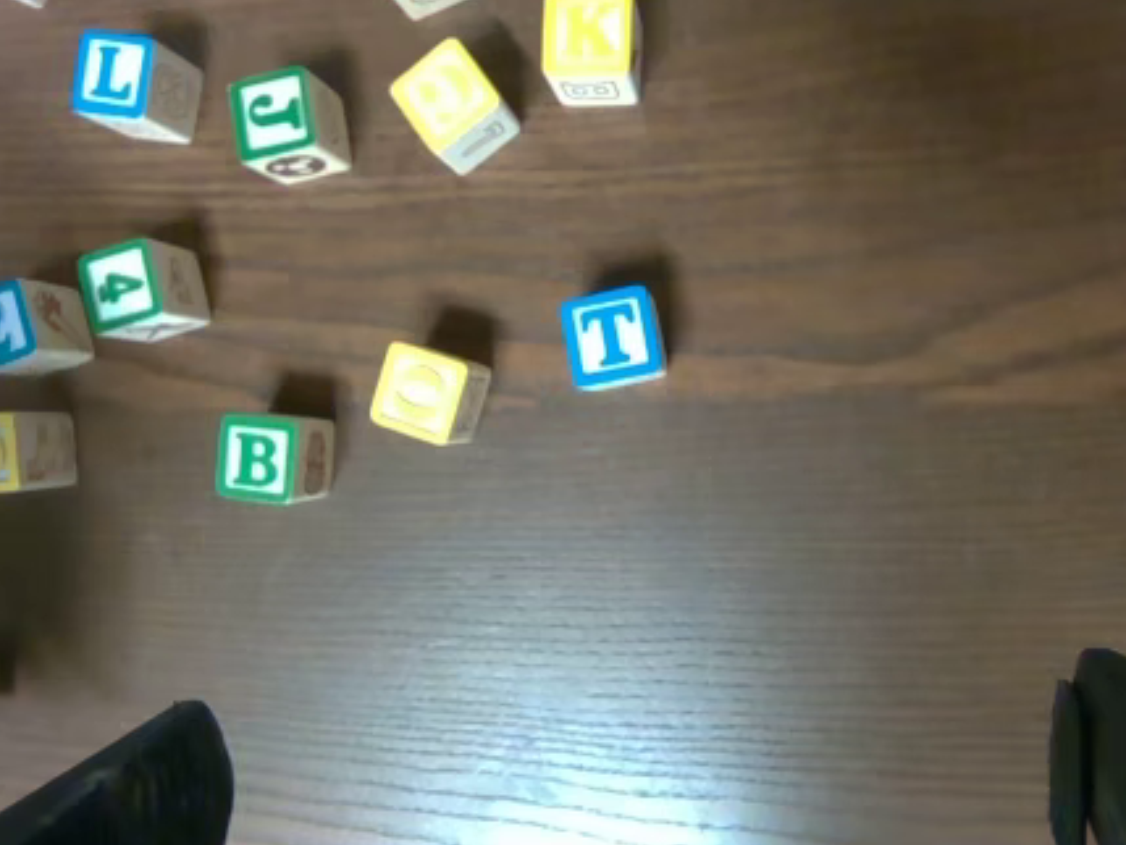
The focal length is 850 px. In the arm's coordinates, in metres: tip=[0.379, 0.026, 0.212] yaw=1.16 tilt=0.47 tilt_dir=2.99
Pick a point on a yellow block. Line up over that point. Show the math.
Yellow block: pixel (447, 95)
Going straight down, the gripper lands at: (698, 546)
Gap right in the picture ≈ -0.086 m
Gap up in the picture ≈ 0.157 m
Picture right, in the arm's axes = (cos(yaw), sin(yaw)) = (cos(1.16), sin(1.16)) = (0.399, 0.917)
Picture up, in the arm's axes = (-sin(yaw), cos(yaw)) = (-0.917, 0.399)
Move = gap right × picture right + gap up × picture up = -0.086 × (0.399, 0.917) + 0.157 × (-0.917, 0.399) = (-0.178, -0.016) m
Target = tip + move = (0.379, 0.026) + (-0.178, -0.016) = (0.201, 0.010) m
Length of the move = √((-0.178)² + (-0.016)²) = 0.179 m
Lined up already (within 0.02 m)? 0.179 ≥ 0.02, so no
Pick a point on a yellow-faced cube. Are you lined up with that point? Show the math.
Yellow-faced cube: pixel (429, 397)
Going straight down, the gripper lands at: (698, 546)
Gap right in the picture ≈ -0.092 m
Gap up in the picture ≈ 0.053 m
Picture right, in the arm's axes = (cos(yaw), sin(yaw)) = (cos(1.16), sin(1.16)) = (0.399, 0.917)
Picture up, in the arm's axes = (-sin(yaw), cos(yaw)) = (-0.917, 0.399)
Move = gap right × picture right + gap up × picture up = -0.092 × (0.399, 0.917) + 0.053 × (-0.917, 0.399) = (-0.085, -0.063) m
Target = tip + move = (0.379, 0.026) + (-0.085, -0.063) = (0.294, -0.037) m
Length of the move = √((-0.085)² + (-0.063)²) = 0.106 m
Lined up (within 0.02 m)? 0.106 ≥ 0.02, so no
